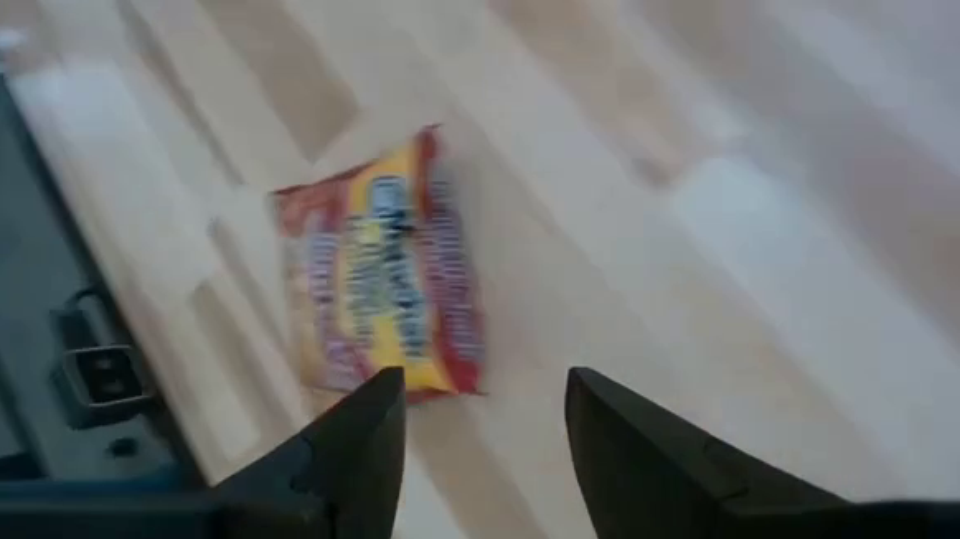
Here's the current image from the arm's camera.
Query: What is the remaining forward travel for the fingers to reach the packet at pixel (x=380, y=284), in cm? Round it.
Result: 14
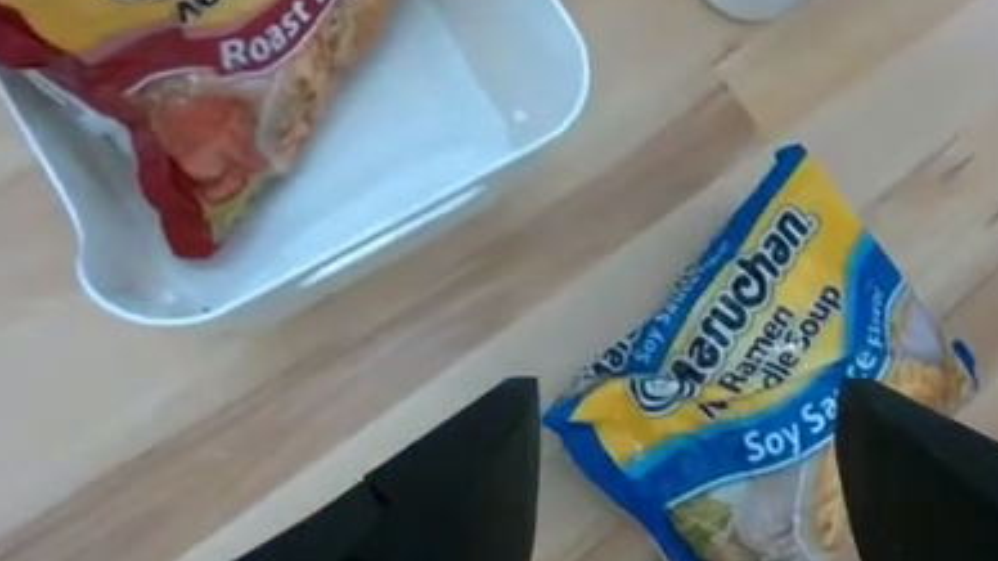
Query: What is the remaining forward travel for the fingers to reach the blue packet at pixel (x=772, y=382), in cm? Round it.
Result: 14
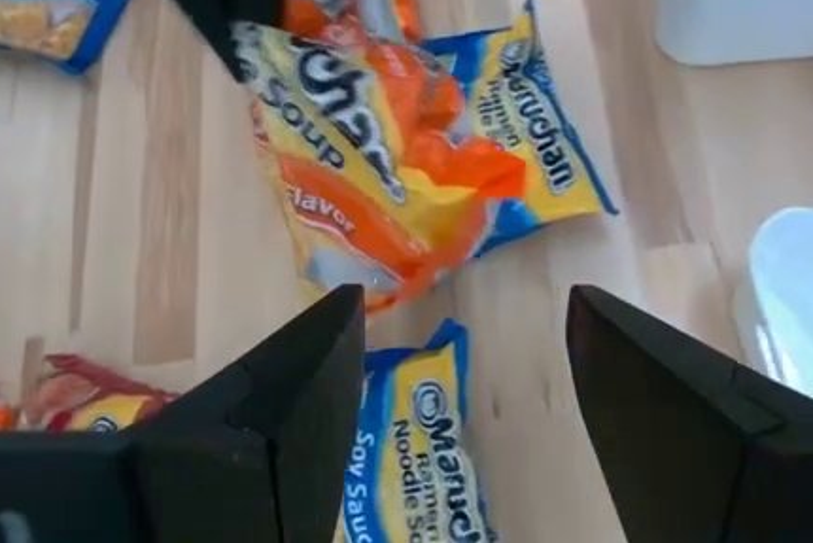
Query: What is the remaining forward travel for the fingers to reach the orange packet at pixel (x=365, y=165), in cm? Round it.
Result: 4
